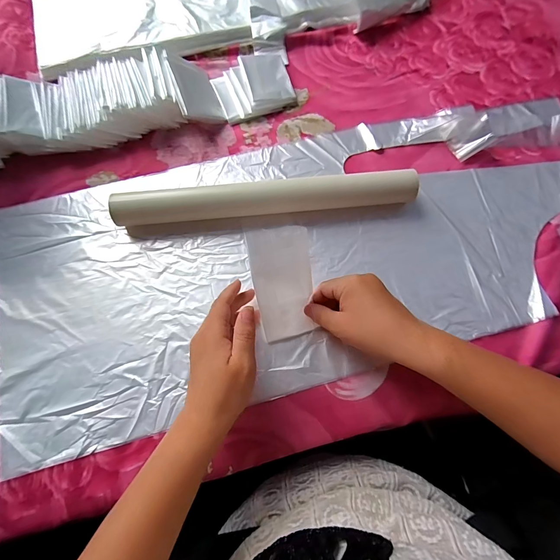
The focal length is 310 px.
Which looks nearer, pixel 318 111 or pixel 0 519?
pixel 0 519

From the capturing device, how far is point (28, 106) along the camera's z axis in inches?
15.69

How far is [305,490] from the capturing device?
12.62 inches

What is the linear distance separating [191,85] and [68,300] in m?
0.318

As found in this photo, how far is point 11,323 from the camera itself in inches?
14.04

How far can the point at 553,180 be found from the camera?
1.329 feet

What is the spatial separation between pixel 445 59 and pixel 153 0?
45.5 cm

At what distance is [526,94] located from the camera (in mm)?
446

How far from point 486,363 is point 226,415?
0.219 m

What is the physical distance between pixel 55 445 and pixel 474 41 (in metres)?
0.765

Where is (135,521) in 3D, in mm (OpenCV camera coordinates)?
(-106, 176, 230)

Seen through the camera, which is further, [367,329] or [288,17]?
[288,17]

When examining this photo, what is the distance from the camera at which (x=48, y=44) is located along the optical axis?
454 mm

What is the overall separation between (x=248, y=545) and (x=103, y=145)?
1.616 feet

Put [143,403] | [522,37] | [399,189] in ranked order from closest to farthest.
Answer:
[143,403] < [399,189] < [522,37]

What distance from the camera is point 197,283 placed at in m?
0.372

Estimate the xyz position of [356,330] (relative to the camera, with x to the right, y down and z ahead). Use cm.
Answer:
(7.3, 4.8, 29.9)

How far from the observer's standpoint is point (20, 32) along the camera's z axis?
0.475 meters

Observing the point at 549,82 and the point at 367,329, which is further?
the point at 549,82

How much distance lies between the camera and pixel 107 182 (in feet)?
1.354

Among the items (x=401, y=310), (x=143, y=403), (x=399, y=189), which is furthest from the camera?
(x=399, y=189)

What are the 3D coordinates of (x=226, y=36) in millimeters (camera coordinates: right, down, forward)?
(-81, -367, 473)

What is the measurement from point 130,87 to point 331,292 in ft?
1.196
